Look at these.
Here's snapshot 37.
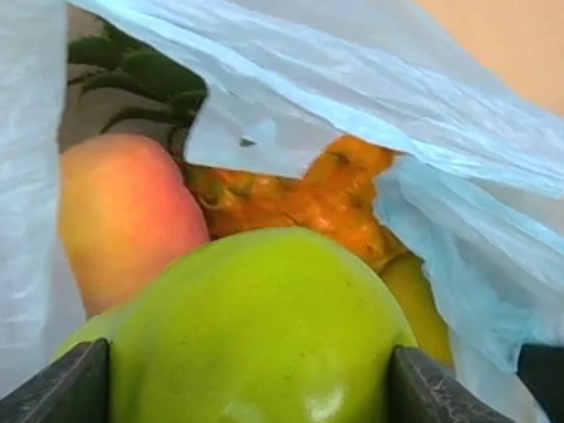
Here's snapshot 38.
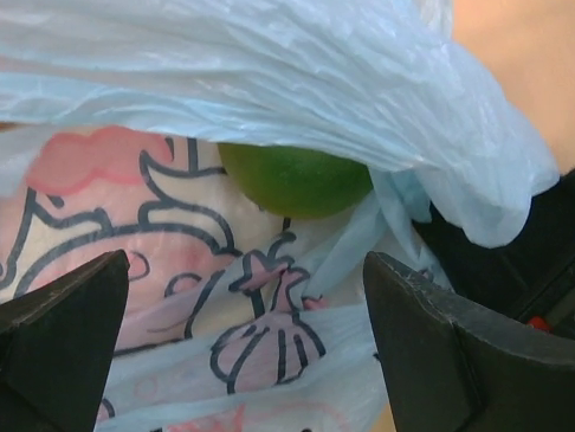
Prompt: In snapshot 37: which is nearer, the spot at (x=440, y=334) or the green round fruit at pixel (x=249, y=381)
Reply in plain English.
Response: The green round fruit at pixel (x=249, y=381), by the look of it.

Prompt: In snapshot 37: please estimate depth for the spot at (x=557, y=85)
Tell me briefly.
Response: Estimated at 449mm.

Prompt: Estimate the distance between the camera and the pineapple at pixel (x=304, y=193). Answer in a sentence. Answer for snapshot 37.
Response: Its depth is about 289mm.

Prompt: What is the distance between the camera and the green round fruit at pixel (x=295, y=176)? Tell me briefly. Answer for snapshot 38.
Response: 177mm.

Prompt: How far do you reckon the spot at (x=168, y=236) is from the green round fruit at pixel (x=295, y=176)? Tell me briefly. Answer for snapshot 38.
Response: ~70mm

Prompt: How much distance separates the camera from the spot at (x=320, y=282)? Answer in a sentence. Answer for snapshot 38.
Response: The camera is 215mm from the spot at (x=320, y=282).

